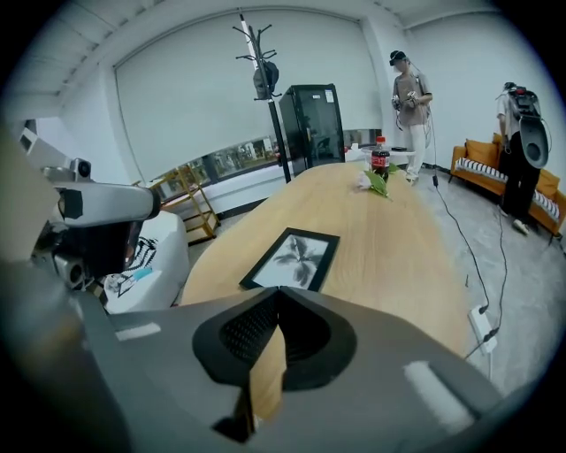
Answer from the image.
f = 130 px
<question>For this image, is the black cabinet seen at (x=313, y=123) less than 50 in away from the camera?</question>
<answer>Yes.</answer>
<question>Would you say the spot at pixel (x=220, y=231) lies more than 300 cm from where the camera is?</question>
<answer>No.</answer>
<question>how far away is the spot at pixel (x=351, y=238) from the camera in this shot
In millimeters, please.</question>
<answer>I'd estimate 250 mm.</answer>
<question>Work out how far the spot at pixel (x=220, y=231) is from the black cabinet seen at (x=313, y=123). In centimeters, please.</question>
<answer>Just about 133.3 cm.</answer>
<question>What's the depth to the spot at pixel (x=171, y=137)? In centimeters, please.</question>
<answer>114.7 cm, roughly.</answer>
